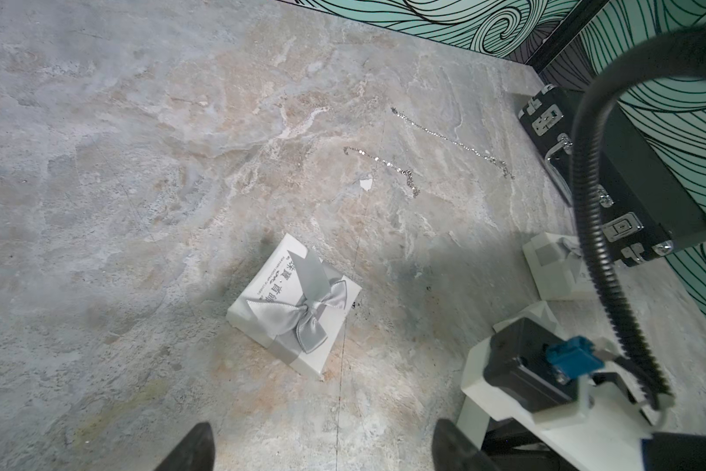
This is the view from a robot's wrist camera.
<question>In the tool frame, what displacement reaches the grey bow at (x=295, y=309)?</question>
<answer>left: 1.9 cm, then down: 3.1 cm, then forward: 10.7 cm</answer>
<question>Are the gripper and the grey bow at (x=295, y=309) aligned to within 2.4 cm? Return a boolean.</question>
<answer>false</answer>
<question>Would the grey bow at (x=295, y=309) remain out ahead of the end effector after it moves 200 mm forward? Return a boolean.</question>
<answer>false</answer>
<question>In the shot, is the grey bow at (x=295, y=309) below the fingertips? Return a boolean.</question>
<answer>false</answer>
